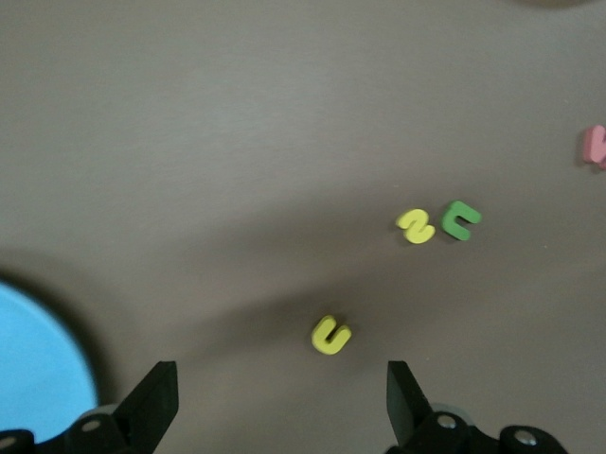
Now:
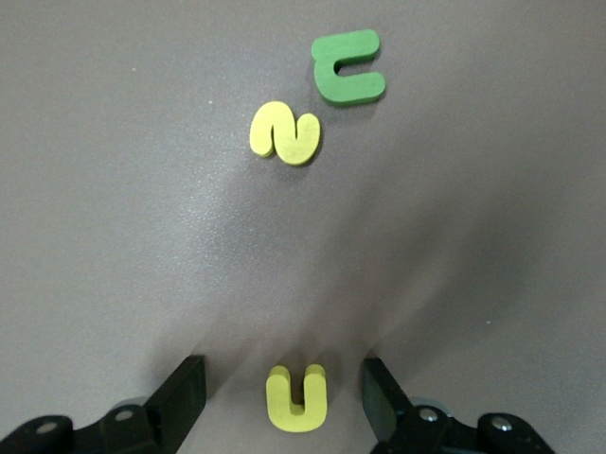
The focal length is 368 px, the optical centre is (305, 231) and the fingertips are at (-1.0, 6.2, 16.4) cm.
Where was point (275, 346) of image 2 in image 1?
[336, 306]
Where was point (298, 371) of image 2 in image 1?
[337, 324]
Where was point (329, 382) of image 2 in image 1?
[351, 337]
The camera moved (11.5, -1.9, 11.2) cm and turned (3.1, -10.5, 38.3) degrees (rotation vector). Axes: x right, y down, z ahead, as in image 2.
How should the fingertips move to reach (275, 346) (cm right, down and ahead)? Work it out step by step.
Same point in image 1: (336, 306)
Lens distortion: small
Corrected for the turn = (336, 306) rotated by (-3.1, 10.5, -38.3) degrees = (451, 269)
Shift in x = 451 - 275 = 176 px
Pixels from centre = 451 - 305 = 146 px
Depth = (focal length * move right - pixels from centre * move ahead) / shift = (368 * 11.5 - 146 * 11.2) / 176 = (4232 - 1635.2) / 176 = 2596.8 / 176 = 14.8 cm
Right of the camera = (x - centre x) * depth / focal length = (275 - 305) * 14.8 / 368 = -1.2 cm
Down from the camera = (y - centre y) * depth / focal length = (346 - 231) * 14.8 / 368 = 4.6 cm
From the fingertips = (right, down, depth) - fingertips = (-1.2, 4.6, 14.8) - (-1.0, 6.2, 16.4) = (-0.2, -1.6, -1.6) cm
If I closed now, would that point be between the fingertips? maybe
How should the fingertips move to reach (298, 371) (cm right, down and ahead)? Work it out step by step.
Same point in image 1: (337, 324)
Lens distortion: small
Corrected for the turn = (337, 324) rotated by (-3.1, 10.5, -38.3) degrees = (464, 284)
Shift in x = 464 - 298 = 166 px
Pixels from centre = 464 - 305 = 159 px
Depth = (focal length * move right - pixels from centre * move ahead) / shift = (368 * 11.5 - 159 * 11.2) / 166 = (4232 - 1780.8) / 166 = 2451.2 / 166 = 14.8 cm
Right of the camera = (x - centre x) * depth / focal length = (298 - 305) * 14.8 / 368 = -0.3 cm
Down from the camera = (y - centre y) * depth / focal length = (371 - 231) * 14.8 / 368 = 5.6 cm
From the fingertips = (right, down, depth) - fingertips = (-0.3, 5.6, 14.8) - (-1.0, 6.2, 16.4) = (0.7, -0.6, -1.6) cm
If I closed now, would that point be between the fingertips? yes
